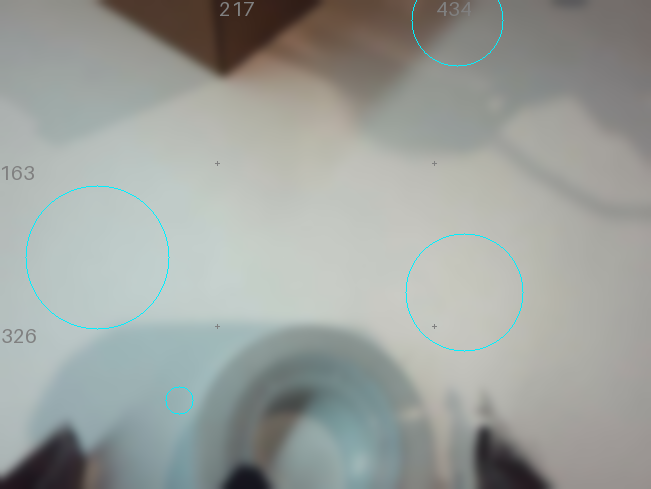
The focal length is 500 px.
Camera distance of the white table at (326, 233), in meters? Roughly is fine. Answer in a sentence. Its depth is about 0.15 m.
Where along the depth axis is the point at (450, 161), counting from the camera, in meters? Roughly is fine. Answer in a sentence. The depth is 0.17 m.
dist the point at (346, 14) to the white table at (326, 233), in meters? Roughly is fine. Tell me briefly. ~0.10 m
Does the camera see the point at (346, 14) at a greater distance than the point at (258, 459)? yes
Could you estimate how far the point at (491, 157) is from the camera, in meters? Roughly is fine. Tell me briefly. Close to 0.17 m.
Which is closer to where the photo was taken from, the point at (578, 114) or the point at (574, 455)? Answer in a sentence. That would be the point at (574, 455).
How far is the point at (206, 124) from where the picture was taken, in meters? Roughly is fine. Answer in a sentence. I'd estimate 0.16 m.
